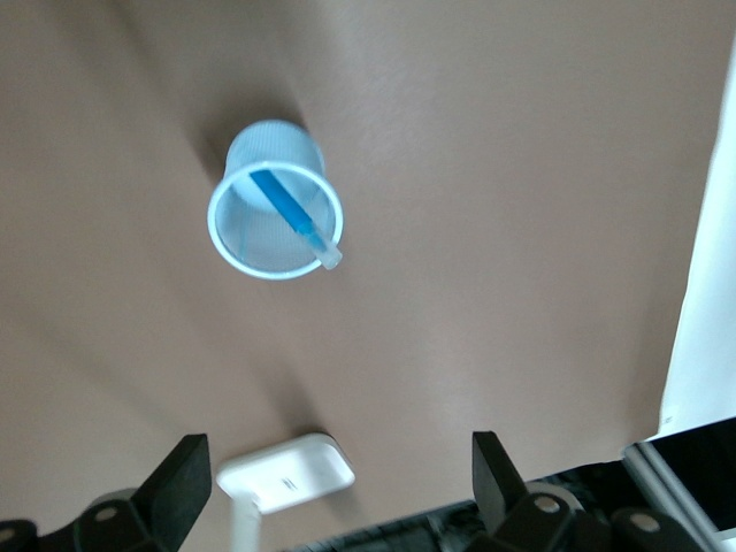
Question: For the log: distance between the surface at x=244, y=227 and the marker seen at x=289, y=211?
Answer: 5.0 cm

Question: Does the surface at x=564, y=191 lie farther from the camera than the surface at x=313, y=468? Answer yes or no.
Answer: no

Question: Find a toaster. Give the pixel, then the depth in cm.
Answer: toaster not found

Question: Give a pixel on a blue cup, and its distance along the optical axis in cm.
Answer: x=274, y=144, 29.7 cm

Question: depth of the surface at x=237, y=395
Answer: 51.6 cm

